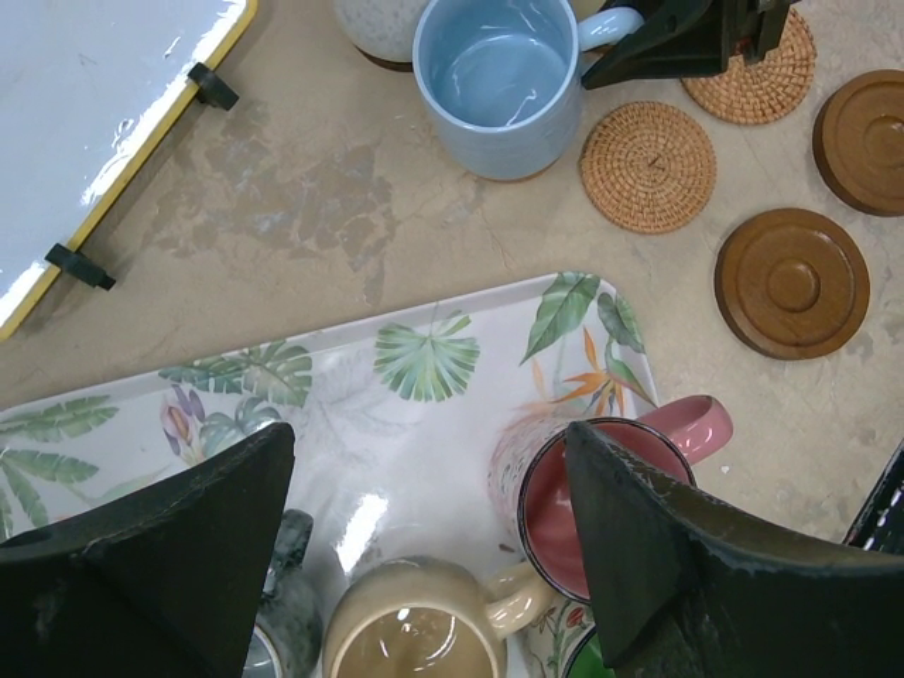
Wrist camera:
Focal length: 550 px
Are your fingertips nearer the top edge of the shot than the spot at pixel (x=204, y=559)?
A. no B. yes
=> B
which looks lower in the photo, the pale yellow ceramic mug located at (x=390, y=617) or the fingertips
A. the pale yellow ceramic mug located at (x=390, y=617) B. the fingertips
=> A
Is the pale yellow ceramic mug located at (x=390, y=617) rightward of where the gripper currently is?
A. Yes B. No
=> B
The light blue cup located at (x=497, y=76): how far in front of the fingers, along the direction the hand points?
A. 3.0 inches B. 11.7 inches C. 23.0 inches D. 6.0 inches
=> B
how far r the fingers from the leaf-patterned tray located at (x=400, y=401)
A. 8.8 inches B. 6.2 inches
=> A
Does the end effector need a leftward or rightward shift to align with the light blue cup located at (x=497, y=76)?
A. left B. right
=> B
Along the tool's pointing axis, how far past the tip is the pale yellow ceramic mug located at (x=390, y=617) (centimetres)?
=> 0.9 centimetres
